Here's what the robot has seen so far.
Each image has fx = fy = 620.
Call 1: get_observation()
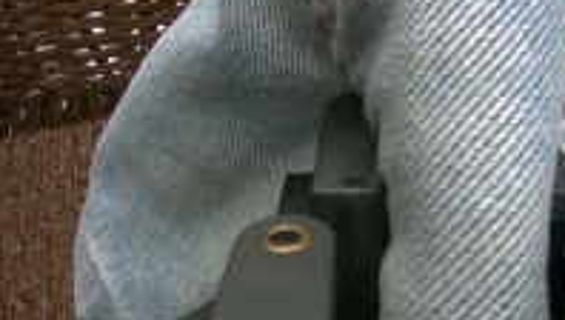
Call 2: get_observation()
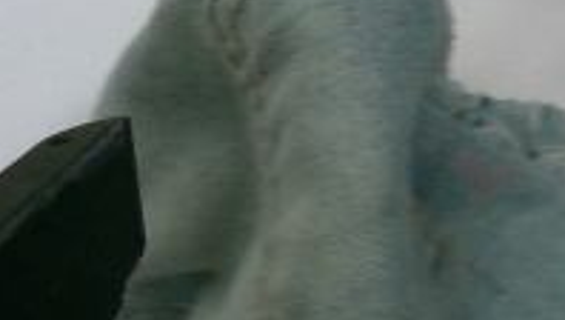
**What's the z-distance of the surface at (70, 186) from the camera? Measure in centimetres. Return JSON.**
{"result_cm": 7.7}

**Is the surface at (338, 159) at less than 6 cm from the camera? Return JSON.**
{"result": false}

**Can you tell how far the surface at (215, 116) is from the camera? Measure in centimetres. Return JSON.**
{"result_cm": 14.9}

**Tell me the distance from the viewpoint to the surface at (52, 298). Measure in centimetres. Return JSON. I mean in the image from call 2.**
{"result_cm": 7.5}

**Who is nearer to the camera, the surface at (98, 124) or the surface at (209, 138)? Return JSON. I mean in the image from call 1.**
{"result": "surface at (209, 138)"}

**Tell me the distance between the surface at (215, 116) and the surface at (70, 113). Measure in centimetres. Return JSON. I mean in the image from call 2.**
{"result_cm": 14.3}

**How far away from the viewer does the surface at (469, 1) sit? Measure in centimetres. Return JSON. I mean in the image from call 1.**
{"result_cm": 6.9}

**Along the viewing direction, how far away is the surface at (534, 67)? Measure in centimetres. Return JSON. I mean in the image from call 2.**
{"result_cm": 26.8}

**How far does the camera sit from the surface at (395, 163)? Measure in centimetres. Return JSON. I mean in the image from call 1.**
{"result_cm": 7.5}

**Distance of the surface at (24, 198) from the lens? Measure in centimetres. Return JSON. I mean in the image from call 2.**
{"result_cm": 7.2}

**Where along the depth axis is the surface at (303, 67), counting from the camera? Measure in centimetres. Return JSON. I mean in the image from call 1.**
{"result_cm": 10.2}

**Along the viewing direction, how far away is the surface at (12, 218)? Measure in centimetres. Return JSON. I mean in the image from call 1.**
{"result_cm": 28.4}

